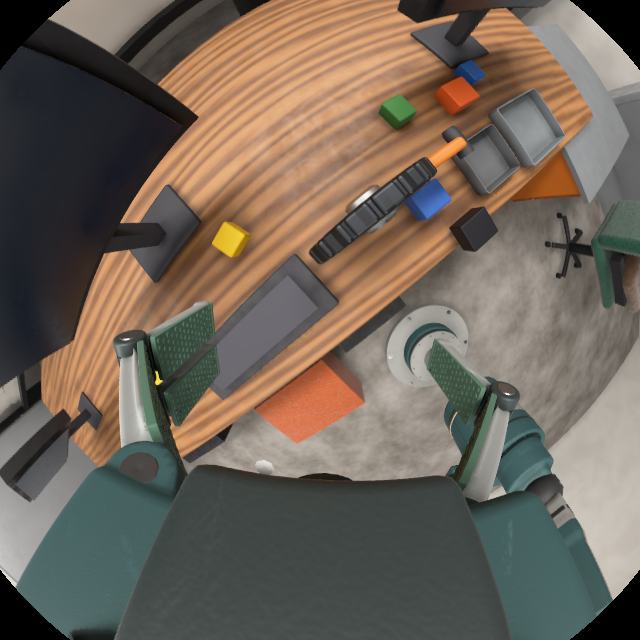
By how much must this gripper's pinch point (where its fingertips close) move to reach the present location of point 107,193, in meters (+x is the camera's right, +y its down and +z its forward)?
(-0.296, -0.196, 0.040)

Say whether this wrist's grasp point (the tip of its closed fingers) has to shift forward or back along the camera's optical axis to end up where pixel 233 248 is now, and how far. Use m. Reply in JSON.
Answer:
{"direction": "forward", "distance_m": 0.309}

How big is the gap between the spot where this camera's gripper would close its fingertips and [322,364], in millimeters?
1096

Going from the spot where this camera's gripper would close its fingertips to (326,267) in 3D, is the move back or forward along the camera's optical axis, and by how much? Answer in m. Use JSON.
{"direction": "forward", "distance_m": 0.365}

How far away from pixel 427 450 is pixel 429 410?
48.2 centimetres

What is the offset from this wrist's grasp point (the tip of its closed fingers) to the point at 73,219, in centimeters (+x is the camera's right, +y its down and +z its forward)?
(-33.1, -15.5, 1.2)

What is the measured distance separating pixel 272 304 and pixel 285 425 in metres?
1.107

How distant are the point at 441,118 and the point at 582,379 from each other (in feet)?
9.956

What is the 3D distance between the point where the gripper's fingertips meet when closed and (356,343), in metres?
1.094

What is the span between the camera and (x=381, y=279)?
0.543 m

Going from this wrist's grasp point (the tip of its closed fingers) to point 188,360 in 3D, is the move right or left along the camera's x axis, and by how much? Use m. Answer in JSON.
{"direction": "left", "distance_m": 0.093}

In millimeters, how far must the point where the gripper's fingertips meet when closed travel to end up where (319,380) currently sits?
1149

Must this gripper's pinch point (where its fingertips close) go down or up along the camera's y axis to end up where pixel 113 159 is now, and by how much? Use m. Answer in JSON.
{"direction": "up", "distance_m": 0.220}

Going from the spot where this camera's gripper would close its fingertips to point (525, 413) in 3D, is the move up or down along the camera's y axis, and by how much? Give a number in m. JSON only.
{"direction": "down", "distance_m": 0.292}

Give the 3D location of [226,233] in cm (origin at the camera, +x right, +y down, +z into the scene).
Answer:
(-19.9, -18.4, 47.3)

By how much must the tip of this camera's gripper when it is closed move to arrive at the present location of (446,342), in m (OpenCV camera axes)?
(0.089, -0.005, -0.015)

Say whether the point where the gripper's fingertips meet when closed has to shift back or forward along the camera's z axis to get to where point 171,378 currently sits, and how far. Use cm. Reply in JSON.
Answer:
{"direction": "back", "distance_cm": 4.8}

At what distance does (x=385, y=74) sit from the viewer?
14.50 inches

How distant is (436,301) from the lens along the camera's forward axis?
1.338 metres

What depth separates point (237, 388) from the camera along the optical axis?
0.635 meters
